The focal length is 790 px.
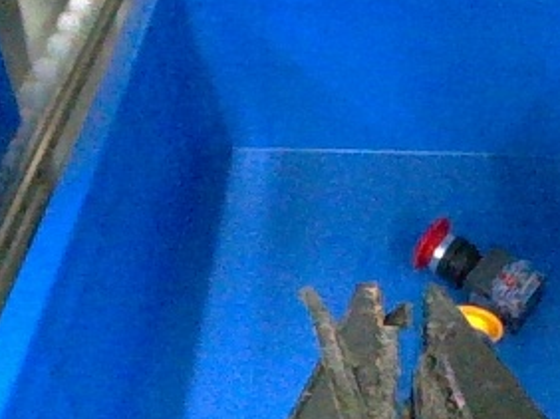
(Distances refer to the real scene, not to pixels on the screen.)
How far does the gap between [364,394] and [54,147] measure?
61.9cm

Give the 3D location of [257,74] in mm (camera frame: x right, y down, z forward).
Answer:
(-16, -100, 580)

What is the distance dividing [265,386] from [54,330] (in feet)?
0.56

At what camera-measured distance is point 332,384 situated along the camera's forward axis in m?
0.08

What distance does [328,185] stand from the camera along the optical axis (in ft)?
1.95

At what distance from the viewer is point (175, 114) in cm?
53.3

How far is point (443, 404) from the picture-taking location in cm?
8.1

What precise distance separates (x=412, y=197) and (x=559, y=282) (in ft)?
0.40

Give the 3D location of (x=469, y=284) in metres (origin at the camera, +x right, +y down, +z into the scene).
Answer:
(0.119, 0.047, 0.493)

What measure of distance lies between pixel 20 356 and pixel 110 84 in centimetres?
17.7

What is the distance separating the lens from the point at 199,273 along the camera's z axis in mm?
542

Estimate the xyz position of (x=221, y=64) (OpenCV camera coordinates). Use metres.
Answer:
(-0.043, -0.107, 0.579)

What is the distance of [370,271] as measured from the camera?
531mm

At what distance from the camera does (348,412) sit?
7.6 centimetres

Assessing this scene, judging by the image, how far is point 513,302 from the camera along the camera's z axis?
47.8 cm

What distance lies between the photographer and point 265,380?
481mm

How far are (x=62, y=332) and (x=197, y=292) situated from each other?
7.34 inches

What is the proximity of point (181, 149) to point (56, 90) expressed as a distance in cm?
21.2
